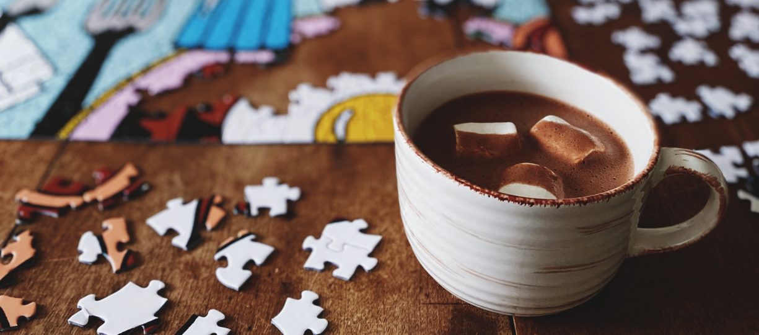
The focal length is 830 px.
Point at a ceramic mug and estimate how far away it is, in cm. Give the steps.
Location: (535, 229)
Opposite edges: (398, 178), (722, 215)
Apparent span = sqrt((722 - 398)^2 + (215 - 178)^2) = 326 px
Physical span: about 11.5 cm
Depth = focal length * physical span / apparent span = 830 * 11.5 / 326 = 29.3 cm
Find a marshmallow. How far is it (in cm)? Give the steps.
Location: (565, 139)
Opposite edges: (532, 127), (602, 152)
Apparent span = sqrt((602 - 532)^2 + (152 - 127)^2) = 74 px
Physical span: about 2.8 cm
Depth = focal length * physical span / apparent span = 830 * 2.8 / 74 = 31.4 cm
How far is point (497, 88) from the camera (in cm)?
35.2
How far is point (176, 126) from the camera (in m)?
0.41
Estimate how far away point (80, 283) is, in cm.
33.3
